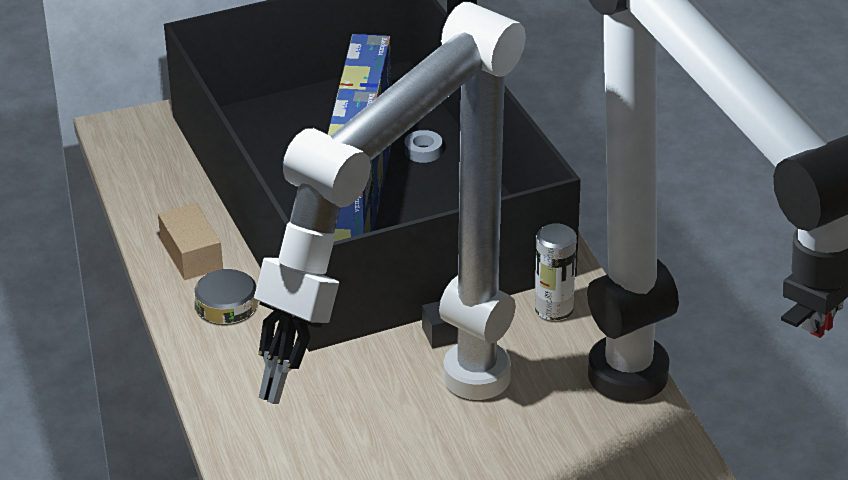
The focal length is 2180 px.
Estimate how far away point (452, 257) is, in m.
2.942
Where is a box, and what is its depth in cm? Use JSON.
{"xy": [190, 241], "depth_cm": 304.9}
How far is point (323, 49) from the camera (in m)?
3.404
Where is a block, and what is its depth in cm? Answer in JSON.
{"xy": [437, 327], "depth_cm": 291.9}
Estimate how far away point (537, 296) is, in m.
2.970
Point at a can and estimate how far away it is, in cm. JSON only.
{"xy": [555, 272], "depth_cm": 292.4}
